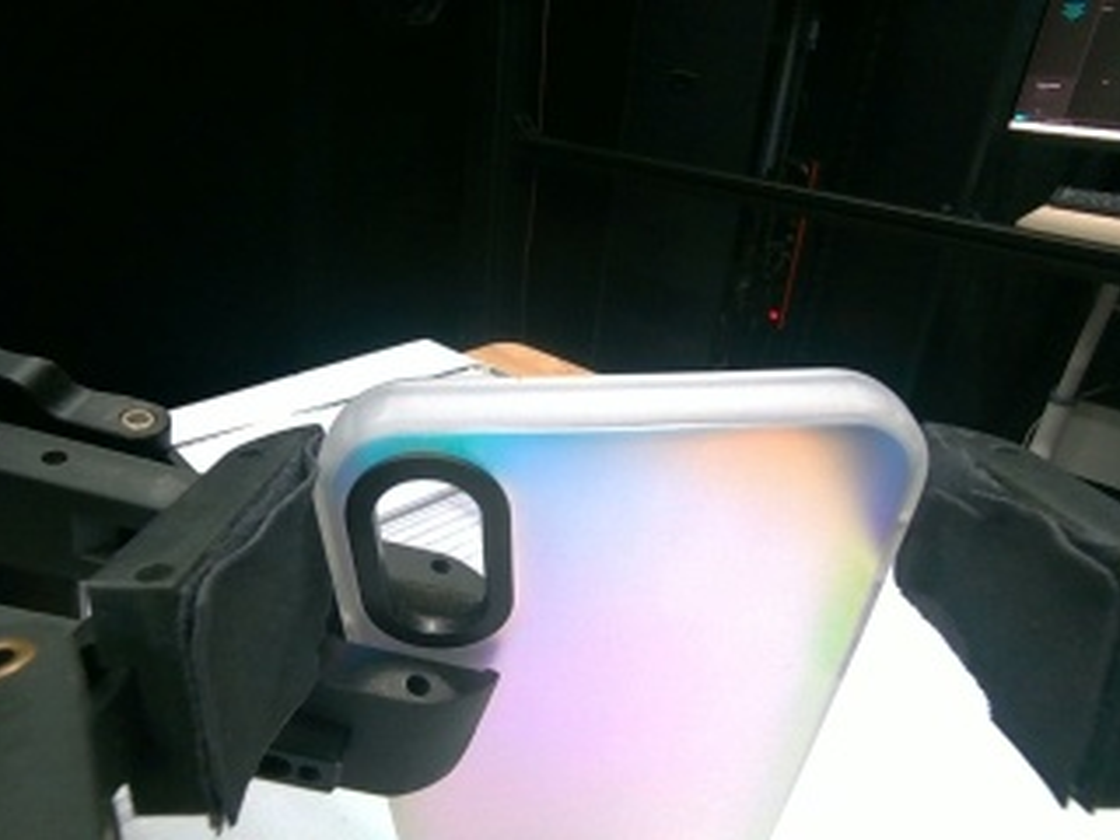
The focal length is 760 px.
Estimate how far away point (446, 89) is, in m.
1.208
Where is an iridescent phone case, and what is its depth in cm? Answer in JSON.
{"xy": [694, 498], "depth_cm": 9.5}
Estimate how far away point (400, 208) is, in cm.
121.1
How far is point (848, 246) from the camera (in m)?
1.782
